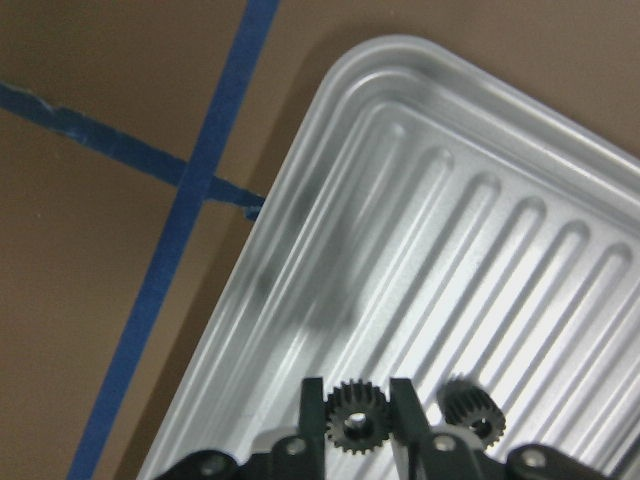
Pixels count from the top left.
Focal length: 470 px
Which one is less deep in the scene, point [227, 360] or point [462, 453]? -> Point [462, 453]
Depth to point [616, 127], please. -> 16.9 cm
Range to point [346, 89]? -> 15.8 cm
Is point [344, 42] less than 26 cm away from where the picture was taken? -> Yes
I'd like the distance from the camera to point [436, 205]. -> 17.2 cm
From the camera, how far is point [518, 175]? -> 17.0 cm
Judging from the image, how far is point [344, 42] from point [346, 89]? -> 1.6 cm
